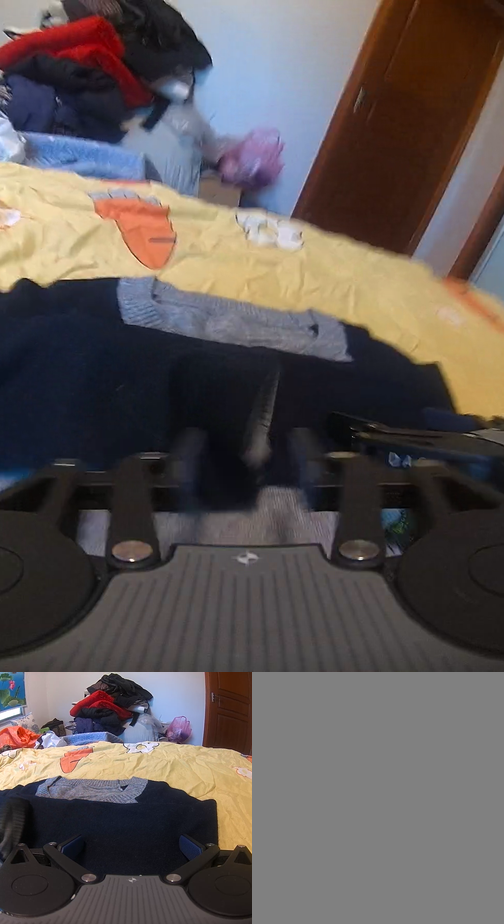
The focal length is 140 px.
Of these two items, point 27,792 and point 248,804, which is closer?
point 248,804

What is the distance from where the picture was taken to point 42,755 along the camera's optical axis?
1.360 ft

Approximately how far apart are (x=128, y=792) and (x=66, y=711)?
101.31 inches

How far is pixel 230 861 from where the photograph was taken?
58mm

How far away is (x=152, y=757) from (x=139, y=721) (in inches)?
54.06

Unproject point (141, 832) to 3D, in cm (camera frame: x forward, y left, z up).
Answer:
(14.6, -1.6, -3.5)

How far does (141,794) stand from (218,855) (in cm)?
14.7

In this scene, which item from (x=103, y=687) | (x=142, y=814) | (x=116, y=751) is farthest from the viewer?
(x=103, y=687)

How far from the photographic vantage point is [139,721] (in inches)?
57.13

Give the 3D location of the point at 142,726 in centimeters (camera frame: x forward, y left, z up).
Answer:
(143.1, -17.4, 77.7)

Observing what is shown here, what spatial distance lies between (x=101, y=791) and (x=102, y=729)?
128.2cm

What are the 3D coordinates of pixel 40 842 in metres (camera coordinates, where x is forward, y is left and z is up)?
(0.141, 0.100, -0.050)

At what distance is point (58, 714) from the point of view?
208.0 cm

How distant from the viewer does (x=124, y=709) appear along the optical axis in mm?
1371

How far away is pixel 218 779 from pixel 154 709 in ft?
6.294

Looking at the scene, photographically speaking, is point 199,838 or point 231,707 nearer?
point 199,838

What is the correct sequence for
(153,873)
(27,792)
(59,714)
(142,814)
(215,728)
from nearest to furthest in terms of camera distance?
(153,873), (142,814), (27,792), (215,728), (59,714)

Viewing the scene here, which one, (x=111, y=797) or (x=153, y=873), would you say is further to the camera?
(x=111, y=797)

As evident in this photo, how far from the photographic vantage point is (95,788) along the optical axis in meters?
0.237

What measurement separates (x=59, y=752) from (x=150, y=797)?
0.373 m

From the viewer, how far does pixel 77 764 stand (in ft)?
1.048

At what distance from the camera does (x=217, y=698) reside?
1294 mm

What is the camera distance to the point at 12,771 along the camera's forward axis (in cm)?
34.4
